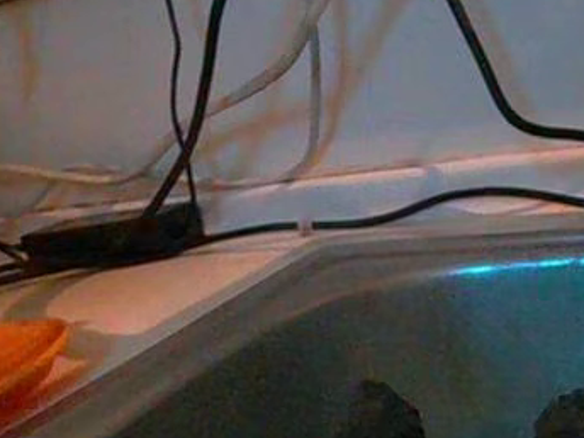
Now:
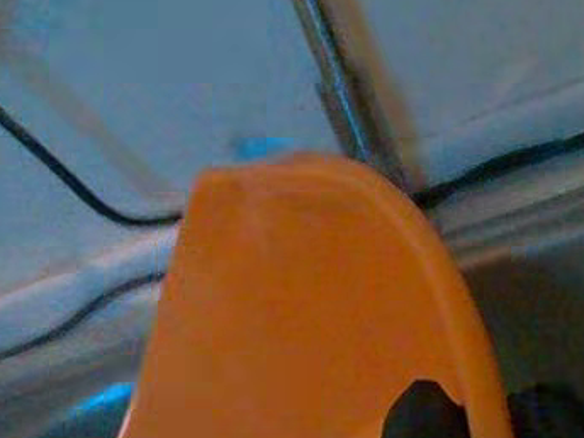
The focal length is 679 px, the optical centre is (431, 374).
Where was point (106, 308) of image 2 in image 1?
[433, 209]
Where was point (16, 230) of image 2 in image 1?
[386, 120]
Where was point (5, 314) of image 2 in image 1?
[349, 192]
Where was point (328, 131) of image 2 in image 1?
out of view
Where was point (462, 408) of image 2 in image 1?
on the gripper
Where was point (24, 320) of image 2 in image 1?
[363, 201]
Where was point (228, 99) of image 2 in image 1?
out of view
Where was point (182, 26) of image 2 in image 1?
out of view
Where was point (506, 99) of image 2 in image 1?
out of view
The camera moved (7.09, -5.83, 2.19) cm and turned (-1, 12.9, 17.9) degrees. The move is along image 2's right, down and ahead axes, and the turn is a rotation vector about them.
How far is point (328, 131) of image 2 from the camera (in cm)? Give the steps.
Match in image 1: out of view, so can't triangulate
Depth by eye ~ 36.4 cm
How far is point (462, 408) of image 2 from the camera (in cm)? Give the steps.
Match in image 1: it moves with the camera, so can't triangulate
Depth by eye ~ 8.4 cm
